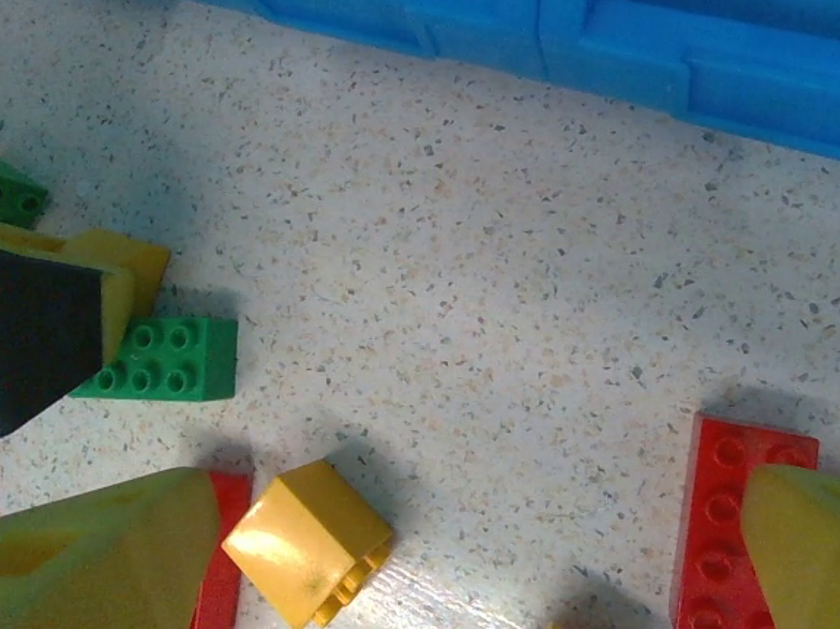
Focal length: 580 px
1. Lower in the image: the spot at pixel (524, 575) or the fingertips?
The spot at pixel (524, 575) is lower in the image.
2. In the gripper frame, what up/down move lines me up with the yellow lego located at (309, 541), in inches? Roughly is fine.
The up/down move of the end effector in its own frame that lines it up with the yellow lego located at (309, 541) is 3in down.
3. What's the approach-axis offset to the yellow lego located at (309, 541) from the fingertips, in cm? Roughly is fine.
6cm ahead.
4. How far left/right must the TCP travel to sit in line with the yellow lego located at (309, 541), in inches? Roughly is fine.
For the yellow lego located at (309, 541): 2in to the left.
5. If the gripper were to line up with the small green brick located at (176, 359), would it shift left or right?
Left, that's it.
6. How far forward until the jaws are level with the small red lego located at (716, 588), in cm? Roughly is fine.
Approximately 4cm.
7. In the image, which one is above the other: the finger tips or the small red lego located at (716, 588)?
In the image, the finger tips are above the small red lego located at (716, 588).
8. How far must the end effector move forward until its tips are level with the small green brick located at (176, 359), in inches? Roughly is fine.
4in in the pointing direction.
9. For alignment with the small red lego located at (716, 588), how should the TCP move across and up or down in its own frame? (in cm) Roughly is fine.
To line the gripper up with the small red lego located at (716, 588) in its own frame, it should move 7cm to the right and 8cm down.
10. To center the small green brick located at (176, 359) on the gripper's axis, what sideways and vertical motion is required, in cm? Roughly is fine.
In the gripper frame, pointing the fingers straight at the small green brick located at (176, 359) calls for a shift of 11cm to the left and 5cm down.
